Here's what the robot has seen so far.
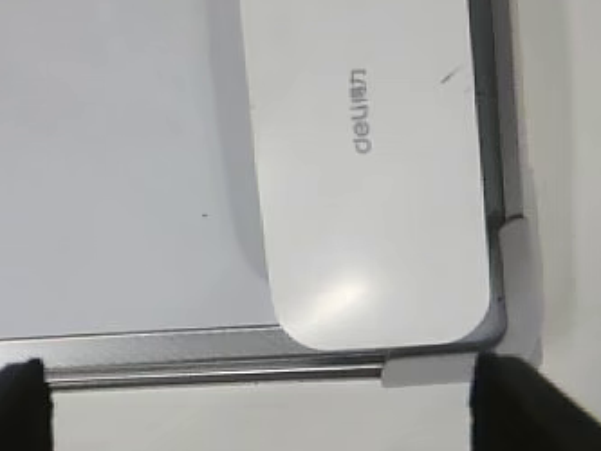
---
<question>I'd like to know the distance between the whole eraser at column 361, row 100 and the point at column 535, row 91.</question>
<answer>6.6 cm</answer>
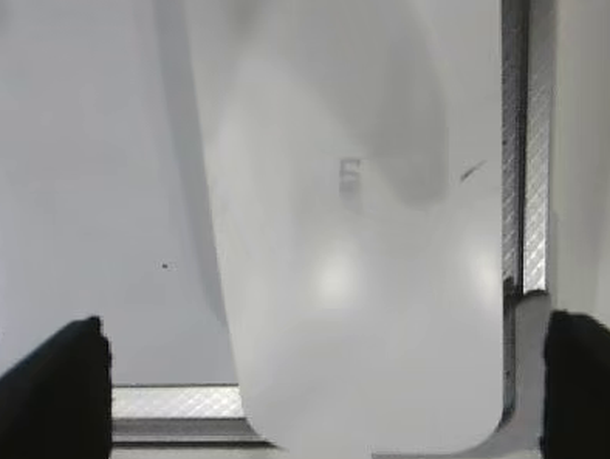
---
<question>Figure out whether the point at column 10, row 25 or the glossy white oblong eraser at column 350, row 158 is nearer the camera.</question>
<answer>The glossy white oblong eraser at column 350, row 158</answer>
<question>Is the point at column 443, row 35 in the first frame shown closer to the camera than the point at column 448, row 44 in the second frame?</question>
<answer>No</answer>
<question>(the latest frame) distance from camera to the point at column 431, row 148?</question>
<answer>15.6 cm</answer>
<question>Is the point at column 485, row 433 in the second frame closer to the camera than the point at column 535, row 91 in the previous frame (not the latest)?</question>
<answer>Yes</answer>
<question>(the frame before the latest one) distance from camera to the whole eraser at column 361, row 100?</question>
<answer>24.9 cm</answer>
